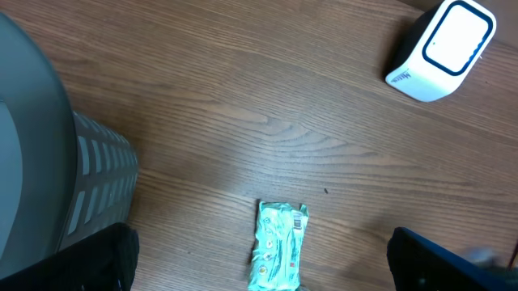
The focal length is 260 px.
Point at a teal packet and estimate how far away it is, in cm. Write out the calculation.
Position in the image: (281, 221)
Endpoints: (255, 245), (300, 250)
Size in the image = √((300 − 255)² + (250 − 245)²) = 45 px
True size ≈ 6.4 cm
Depth = focal length × true size ÷ size in the image = 260 × 6.4 ÷ 45 = 37.0 cm
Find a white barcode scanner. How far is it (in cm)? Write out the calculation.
Position in the image: (448, 37)
Endpoints: (410, 28), (470, 68)
Size in the image = √((470 − 410)² + (68 − 28)²) = 72 px
True size ≈ 10.5 cm
Depth = focal length × true size ÷ size in the image = 260 × 10.5 ÷ 72 = 37.9 cm
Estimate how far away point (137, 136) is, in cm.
36.8
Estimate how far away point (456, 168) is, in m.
0.445
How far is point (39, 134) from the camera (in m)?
0.104
